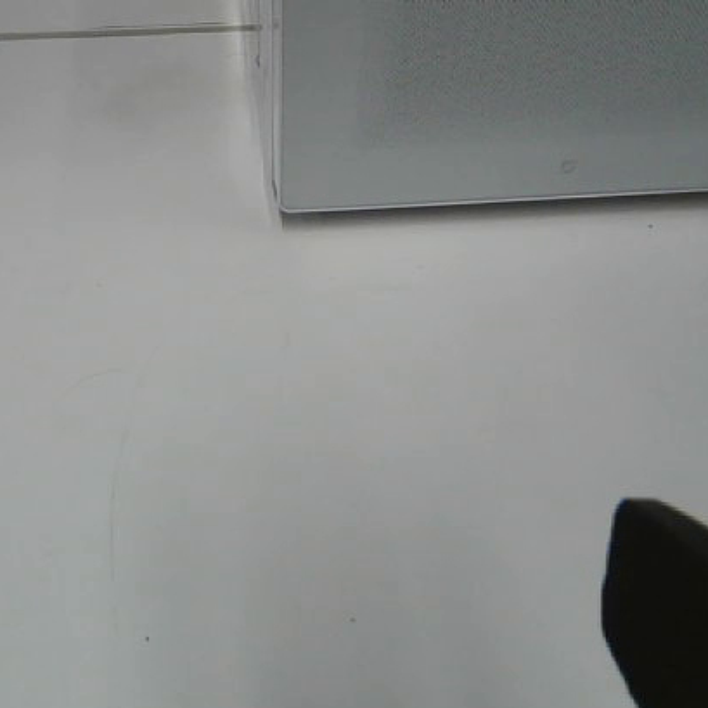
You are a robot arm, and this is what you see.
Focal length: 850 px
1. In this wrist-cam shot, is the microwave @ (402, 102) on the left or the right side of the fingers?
Right
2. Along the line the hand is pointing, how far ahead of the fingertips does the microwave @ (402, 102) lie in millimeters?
405 mm
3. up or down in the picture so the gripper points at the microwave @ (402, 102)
Up
